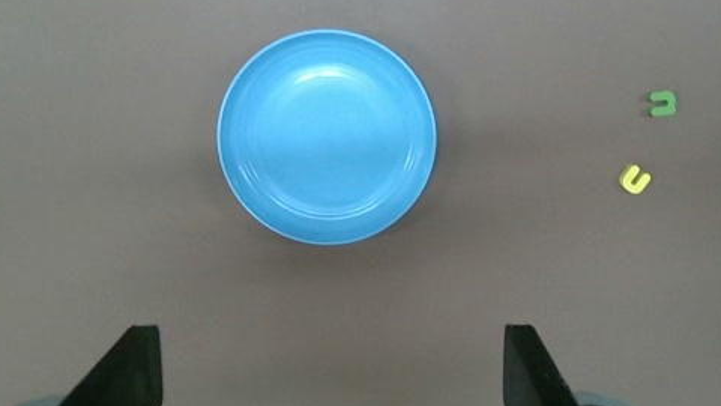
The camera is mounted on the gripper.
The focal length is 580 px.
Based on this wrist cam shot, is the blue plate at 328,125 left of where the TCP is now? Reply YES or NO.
YES.
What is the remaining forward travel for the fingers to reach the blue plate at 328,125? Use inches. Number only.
15
